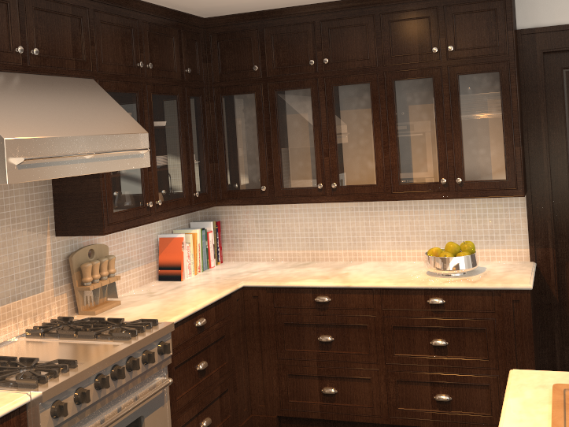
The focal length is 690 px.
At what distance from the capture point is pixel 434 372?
13.0 feet

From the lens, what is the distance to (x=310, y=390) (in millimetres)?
4270

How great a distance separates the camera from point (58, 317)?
3.66 meters

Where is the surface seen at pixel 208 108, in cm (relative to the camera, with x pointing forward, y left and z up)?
(460, 50, 70)

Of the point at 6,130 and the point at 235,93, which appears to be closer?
the point at 6,130

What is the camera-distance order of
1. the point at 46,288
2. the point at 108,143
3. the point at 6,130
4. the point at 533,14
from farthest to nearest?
the point at 533,14
the point at 46,288
the point at 108,143
the point at 6,130

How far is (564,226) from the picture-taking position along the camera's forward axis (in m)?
4.23

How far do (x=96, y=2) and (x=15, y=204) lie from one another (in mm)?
1079

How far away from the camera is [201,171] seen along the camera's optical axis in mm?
4515

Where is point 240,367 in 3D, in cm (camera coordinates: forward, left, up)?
(429, 26, -91)

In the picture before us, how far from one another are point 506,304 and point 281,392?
1463 millimetres

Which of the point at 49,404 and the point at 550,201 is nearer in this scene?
the point at 49,404

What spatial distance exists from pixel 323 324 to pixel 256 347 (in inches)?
18.2

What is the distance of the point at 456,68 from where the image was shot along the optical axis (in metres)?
3.97

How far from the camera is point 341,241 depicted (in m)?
4.70

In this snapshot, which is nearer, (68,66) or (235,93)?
(68,66)

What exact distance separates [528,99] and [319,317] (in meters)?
1.82

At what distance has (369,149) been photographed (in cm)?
424

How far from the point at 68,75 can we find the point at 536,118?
269cm

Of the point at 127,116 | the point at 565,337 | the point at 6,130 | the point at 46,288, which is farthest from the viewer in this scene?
the point at 565,337

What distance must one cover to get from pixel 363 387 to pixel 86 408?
176 cm

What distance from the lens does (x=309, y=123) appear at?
4.37 m

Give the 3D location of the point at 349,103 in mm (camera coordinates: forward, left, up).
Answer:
(4251, -404, 679)
